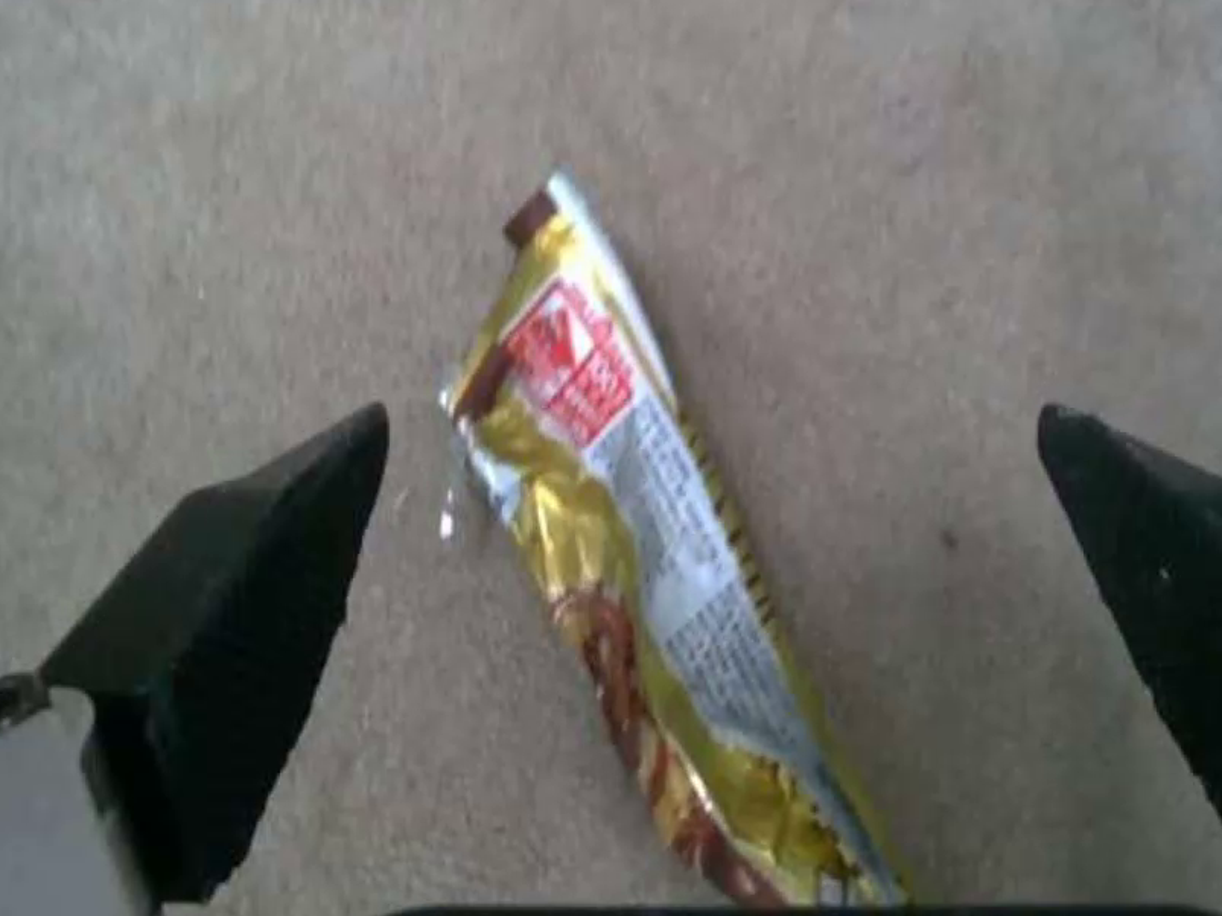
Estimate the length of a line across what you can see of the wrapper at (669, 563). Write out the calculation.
Physical span ≈ 4.8 cm
Opposite edges: (554, 616), (738, 532)
Apparent span = √((738 − 554)² + (616 − 532)²) = 202 px
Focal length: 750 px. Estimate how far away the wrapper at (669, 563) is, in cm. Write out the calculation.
Depth = focal length × physical span / apparent span = 750 × 4.8 / 202 = 17.8 cm
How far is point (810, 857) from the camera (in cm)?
16.6
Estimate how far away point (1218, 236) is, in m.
0.225
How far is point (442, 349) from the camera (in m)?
0.212
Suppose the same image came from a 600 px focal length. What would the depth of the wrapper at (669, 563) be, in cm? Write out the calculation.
Depth = focal length × physical span / apparent span = 600 × 4.8 / 202 = 14.3 cm
